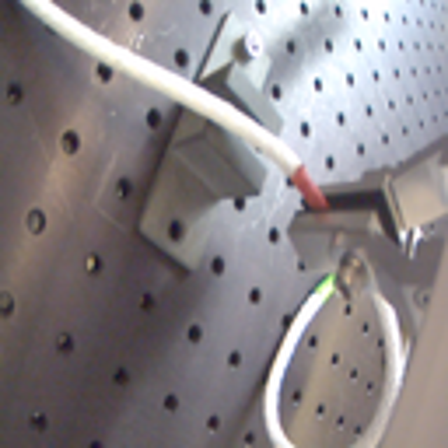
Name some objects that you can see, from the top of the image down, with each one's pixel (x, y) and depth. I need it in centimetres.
- white cable: [211, 106], 11.4 cm
- gray metal bracket: [204, 166], 13.7 cm

